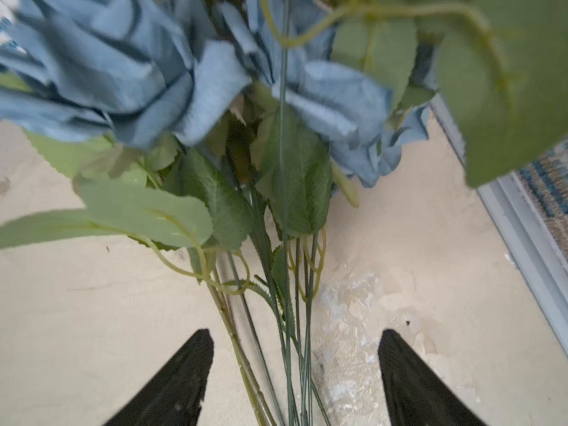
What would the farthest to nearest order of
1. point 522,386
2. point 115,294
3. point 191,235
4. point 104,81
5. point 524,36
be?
point 115,294 → point 522,386 → point 191,235 → point 104,81 → point 524,36

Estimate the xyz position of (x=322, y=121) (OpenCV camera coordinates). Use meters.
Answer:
(0.015, -0.033, 0.091)

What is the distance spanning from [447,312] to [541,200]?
12.6 centimetres

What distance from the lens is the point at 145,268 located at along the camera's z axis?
19.1cm

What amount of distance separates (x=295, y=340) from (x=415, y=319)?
7.9cm

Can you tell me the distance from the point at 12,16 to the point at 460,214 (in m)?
0.224

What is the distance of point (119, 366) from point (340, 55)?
0.750 ft

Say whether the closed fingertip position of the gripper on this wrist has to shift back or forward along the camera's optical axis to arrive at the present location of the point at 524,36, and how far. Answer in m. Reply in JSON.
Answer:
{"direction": "back", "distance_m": 0.037}

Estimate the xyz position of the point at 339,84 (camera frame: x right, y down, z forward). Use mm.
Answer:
(20, -43, 84)

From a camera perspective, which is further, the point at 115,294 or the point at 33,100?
the point at 115,294

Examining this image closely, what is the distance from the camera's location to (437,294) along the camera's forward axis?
0.504 ft

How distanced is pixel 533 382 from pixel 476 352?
0.105ft

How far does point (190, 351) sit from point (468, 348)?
0.163 meters

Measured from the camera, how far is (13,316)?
202 millimetres

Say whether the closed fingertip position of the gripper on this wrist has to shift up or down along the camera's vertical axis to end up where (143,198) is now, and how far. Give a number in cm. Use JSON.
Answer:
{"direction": "up", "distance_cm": 5.4}

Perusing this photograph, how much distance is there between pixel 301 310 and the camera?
0.537 ft

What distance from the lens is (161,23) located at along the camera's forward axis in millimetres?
76

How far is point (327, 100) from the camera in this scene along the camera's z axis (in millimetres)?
89

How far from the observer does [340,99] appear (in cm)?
8.7

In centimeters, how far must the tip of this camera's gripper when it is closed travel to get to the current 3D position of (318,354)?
7.7

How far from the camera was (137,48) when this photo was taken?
0.078m

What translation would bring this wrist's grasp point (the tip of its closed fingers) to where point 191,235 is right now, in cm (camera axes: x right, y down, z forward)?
(-4.2, -4.1, 0.8)

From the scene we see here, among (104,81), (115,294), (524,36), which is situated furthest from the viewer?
(115,294)

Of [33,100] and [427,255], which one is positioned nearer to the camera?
[33,100]

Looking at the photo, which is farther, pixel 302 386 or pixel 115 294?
pixel 115 294

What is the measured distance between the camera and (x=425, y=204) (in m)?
0.166

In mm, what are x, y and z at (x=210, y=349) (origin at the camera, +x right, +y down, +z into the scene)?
(-29, 51, 97)
